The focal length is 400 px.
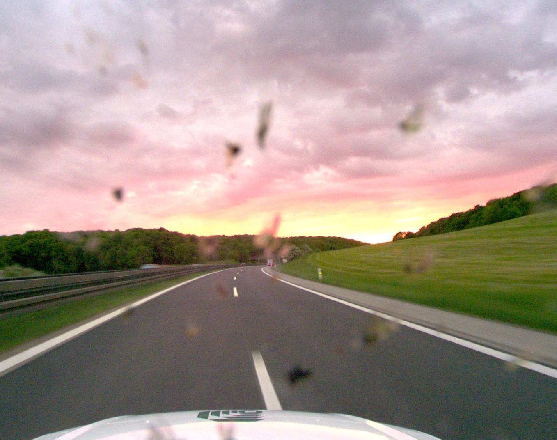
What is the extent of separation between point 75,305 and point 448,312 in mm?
11059

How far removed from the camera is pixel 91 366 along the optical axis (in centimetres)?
529

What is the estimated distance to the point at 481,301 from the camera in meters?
11.7

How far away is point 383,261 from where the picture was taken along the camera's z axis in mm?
53757

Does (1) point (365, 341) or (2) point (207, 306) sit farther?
(2) point (207, 306)

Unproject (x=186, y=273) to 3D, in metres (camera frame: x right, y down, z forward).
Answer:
(-9.09, 5.11, 37.31)

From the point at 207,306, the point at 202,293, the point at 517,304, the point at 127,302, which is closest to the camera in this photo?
the point at 517,304

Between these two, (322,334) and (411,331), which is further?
(411,331)

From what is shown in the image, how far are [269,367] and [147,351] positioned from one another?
222cm

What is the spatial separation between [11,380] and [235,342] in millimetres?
3760

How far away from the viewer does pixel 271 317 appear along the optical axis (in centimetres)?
1074

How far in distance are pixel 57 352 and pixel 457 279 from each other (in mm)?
25016

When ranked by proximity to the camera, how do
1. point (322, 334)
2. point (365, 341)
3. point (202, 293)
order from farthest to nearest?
point (202, 293) → point (322, 334) → point (365, 341)

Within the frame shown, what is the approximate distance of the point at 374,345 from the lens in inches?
285

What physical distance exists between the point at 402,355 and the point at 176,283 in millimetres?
23806

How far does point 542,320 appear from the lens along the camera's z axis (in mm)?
9404

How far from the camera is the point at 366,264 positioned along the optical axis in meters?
52.3

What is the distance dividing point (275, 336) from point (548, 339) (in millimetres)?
5021

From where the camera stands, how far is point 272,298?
16.6 metres

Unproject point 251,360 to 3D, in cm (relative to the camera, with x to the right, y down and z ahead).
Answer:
(-43, 212, 589)

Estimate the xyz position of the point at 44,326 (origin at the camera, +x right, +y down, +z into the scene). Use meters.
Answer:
(-5.21, 2.31, 8.04)

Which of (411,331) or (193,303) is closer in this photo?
(411,331)

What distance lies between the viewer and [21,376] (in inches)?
185
